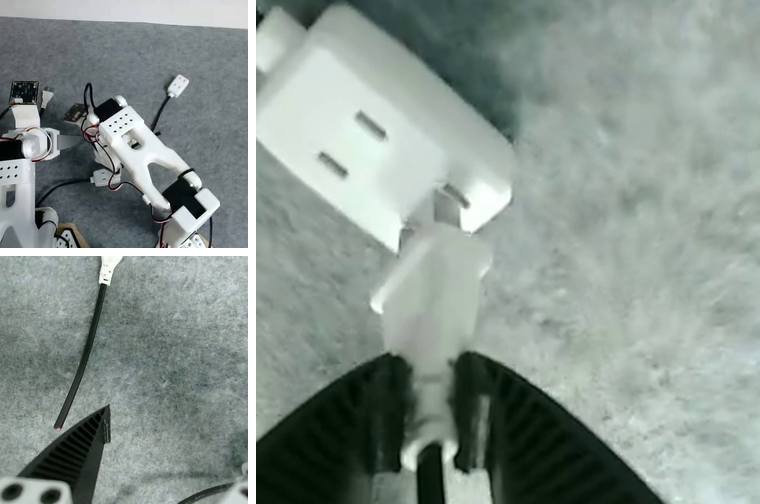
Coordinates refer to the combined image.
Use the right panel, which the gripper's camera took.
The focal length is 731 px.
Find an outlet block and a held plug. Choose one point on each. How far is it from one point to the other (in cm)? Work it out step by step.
Outlet block: pixel (374, 143), depth ≈ 14.0 cm
Held plug: pixel (430, 289), depth ≈ 12.4 cm
Difference across the image ≈ 2.9 cm
Depth difference = 14.0 - 12.4 = 1.6 cm
Straight-line distance = √(difference across the image² + depth difference²) = √(2.9² + 1.6²) = 3.3 cm
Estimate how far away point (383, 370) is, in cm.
11.5
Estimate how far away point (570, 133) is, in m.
0.154
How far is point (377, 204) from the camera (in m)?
0.148
